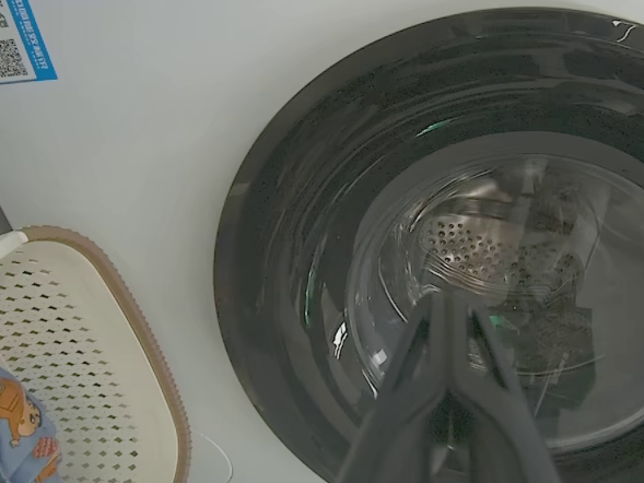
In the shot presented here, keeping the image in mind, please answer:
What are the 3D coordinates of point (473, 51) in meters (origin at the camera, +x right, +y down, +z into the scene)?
(0.082, -0.105, 0.287)

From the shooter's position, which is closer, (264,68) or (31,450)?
(264,68)

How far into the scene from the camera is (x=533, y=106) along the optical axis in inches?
12.07

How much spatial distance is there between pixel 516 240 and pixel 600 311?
0.314 feet

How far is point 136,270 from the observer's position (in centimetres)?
49.0

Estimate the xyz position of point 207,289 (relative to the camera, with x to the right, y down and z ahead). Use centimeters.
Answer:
(-9.0, 3.9, 48.1)

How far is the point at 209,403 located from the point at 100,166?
25.1 cm

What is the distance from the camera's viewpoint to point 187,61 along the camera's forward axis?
36.8cm

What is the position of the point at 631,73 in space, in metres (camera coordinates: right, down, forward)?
(0.167, -0.092, 0.264)

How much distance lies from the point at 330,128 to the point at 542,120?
13.2 cm

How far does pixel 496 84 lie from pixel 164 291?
1.073 ft

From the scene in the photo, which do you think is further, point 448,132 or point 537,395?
point 537,395

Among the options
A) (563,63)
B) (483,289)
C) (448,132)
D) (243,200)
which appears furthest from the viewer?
(483,289)

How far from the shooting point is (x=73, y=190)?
459 millimetres

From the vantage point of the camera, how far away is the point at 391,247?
1.396ft

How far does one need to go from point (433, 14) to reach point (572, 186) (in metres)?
0.17

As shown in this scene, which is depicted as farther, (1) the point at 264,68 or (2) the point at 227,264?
(2) the point at 227,264

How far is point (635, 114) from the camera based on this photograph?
286 mm

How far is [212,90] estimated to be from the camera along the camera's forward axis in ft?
1.22

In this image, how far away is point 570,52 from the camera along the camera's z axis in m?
0.27

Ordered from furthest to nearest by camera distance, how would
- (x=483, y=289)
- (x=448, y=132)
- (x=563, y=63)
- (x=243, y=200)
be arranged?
(x=483, y=289) > (x=243, y=200) > (x=448, y=132) > (x=563, y=63)

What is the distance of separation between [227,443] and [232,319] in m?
0.21

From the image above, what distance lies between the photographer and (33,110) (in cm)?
42.6
